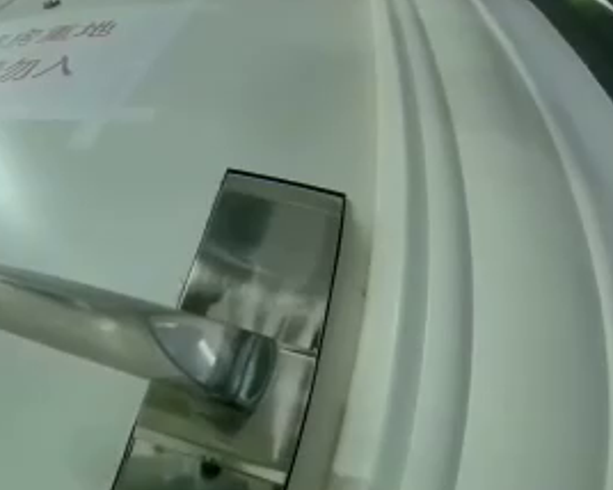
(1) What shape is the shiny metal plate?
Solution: A long rectangle
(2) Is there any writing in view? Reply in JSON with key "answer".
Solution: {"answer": "yes"}
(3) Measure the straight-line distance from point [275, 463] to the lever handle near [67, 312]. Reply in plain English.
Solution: Measured point to point, point [275, 463] and the lever handle near [67, 312] are 3.6 inches apart.
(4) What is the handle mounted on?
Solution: It is mounted on a white door.
